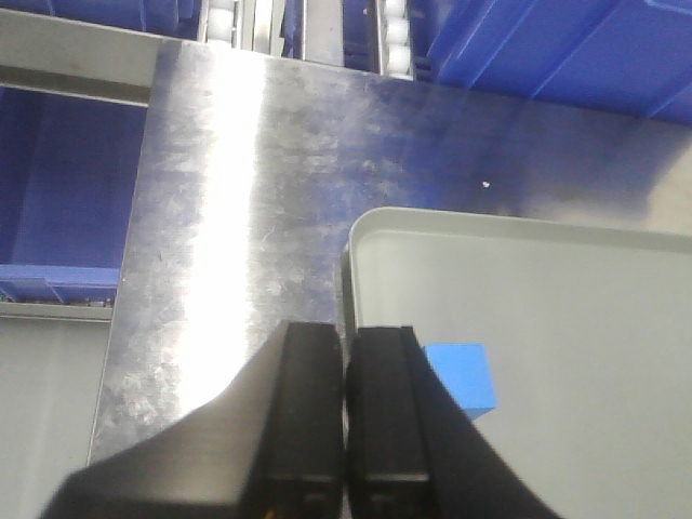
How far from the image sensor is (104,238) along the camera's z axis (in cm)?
91.6

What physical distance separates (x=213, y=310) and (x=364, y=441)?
24.6 cm

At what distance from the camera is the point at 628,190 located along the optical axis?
0.479 meters

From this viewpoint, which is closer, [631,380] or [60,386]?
[631,380]

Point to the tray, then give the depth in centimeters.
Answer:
[487,221], 38.4 centimeters

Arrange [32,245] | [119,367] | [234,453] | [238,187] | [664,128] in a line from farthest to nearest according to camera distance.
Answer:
[32,245], [664,128], [238,187], [119,367], [234,453]

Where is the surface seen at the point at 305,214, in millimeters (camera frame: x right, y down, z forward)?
(-19, -15, 368)

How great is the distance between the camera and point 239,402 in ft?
0.278

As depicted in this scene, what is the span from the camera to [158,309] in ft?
1.006

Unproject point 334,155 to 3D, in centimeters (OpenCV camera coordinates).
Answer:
(0.1, -6.1, 40.3)

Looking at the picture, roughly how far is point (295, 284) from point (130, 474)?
276 millimetres

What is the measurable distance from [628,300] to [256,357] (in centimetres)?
38.7

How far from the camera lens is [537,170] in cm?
46.0

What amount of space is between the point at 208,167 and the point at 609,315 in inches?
12.08

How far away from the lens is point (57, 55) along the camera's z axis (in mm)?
444

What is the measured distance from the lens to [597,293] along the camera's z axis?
0.402 m

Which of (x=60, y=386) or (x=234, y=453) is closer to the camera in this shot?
(x=234, y=453)

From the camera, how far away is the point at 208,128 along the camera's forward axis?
383 mm
